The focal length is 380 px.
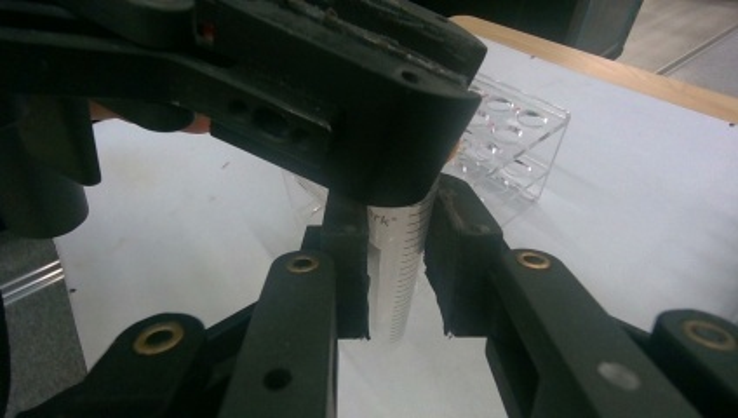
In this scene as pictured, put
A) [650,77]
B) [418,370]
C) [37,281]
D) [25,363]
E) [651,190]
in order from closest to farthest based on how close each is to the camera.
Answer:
[418,370] < [651,190] < [650,77] < [25,363] < [37,281]

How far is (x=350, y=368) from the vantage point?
0.196 m

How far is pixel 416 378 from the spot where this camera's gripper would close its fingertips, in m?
0.113

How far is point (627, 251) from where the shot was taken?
24.0 centimetres

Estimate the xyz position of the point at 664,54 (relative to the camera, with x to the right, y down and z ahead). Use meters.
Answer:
(1.557, -0.812, 1.980)

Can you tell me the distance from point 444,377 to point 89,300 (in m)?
0.218

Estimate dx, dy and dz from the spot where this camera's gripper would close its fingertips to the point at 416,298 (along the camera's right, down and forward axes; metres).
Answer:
(0.020, 0.046, 0.111)

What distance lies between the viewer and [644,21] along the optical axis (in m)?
2.306

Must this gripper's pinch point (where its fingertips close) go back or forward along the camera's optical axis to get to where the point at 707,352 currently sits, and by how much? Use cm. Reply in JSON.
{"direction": "back", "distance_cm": 6.0}

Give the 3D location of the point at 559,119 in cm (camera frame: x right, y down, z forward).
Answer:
(11.3, -5.3, 22.3)

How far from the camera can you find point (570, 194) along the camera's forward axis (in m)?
0.279

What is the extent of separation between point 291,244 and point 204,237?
2.51 inches

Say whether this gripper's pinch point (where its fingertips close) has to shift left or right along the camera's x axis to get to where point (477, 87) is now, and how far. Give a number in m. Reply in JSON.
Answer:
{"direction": "right", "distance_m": 0.065}

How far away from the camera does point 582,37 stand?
142.5 cm

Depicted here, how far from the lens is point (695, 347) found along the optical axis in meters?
0.053

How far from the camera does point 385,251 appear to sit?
9.5cm

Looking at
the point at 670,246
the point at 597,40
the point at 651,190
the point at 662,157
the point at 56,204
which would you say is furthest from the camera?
the point at 597,40

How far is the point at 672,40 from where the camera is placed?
2094mm

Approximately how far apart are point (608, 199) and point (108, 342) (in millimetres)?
338

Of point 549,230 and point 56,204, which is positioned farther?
point 549,230

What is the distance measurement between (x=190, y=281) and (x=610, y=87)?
424 millimetres

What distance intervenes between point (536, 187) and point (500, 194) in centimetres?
3.1

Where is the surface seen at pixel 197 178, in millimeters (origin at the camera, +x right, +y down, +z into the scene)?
(-140, -25, 310)

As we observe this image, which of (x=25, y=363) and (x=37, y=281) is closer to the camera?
(x=25, y=363)

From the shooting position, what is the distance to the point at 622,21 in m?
1.637

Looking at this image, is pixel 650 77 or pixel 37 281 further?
pixel 37 281

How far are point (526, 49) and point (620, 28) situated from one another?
1.571 m
